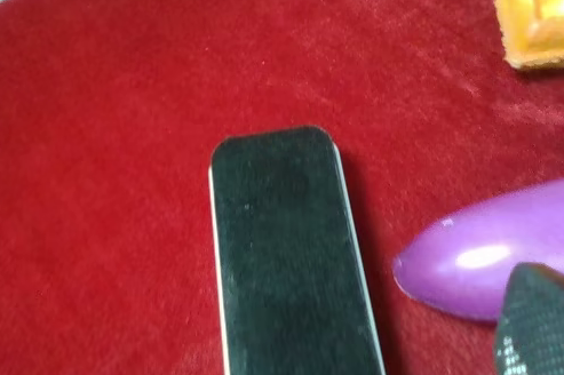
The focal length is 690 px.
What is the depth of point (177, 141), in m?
0.396
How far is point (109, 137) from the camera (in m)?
0.407
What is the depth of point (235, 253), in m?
0.314
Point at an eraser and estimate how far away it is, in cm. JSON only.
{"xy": [295, 274], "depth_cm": 30.1}
